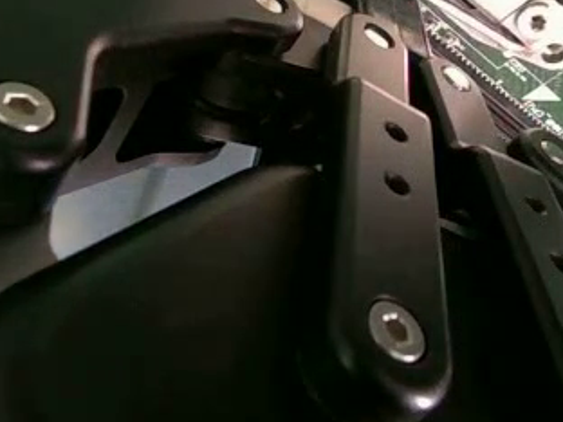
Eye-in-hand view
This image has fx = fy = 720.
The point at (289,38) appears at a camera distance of 12 cm.
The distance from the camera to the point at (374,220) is 8 cm.
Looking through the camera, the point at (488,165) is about 11 cm away.
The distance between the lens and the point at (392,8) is 14 cm.
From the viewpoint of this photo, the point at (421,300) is 8 cm away.
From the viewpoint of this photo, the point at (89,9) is 9 cm away.
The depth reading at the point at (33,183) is 7 cm.
